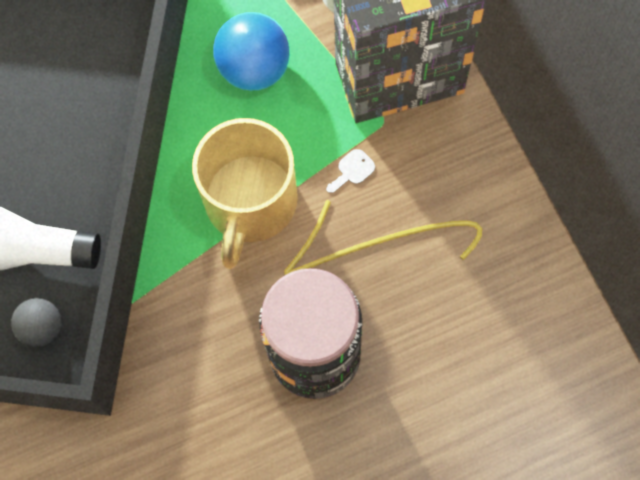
lens-to-ball located at (36, 322) distance (centimeters)	88
the key located at (353, 169) to the ball located at (36, 322) straight line (centimeters)	30
sensor-to-point at (581, 311) distance (centimeters)	91
which farther the key located at (353, 169) vs the point at (291, 363)	key located at (353, 169)
nearer the camera, the jar located at (312, 333) or the point at (449, 384)	jar located at (312, 333)
est. distance the point at (577, 168) to the point at (289, 346) (centimeters)	69
